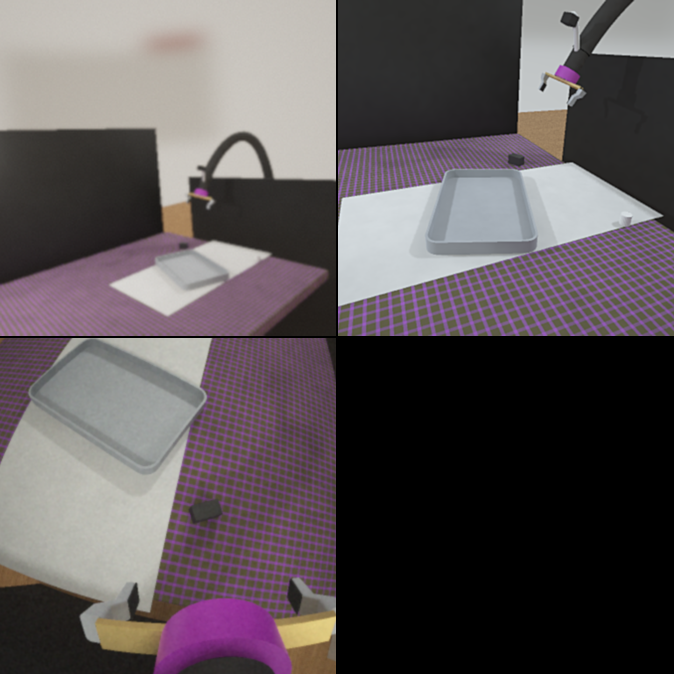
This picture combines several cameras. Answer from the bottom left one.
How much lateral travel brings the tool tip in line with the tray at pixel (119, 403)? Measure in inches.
Roughly 5.8 in to the left for the tray at pixel (119, 403).
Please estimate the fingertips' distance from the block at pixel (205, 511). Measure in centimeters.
The gap is 18.4 cm.
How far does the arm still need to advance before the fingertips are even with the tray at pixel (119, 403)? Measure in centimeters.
26.6 cm.
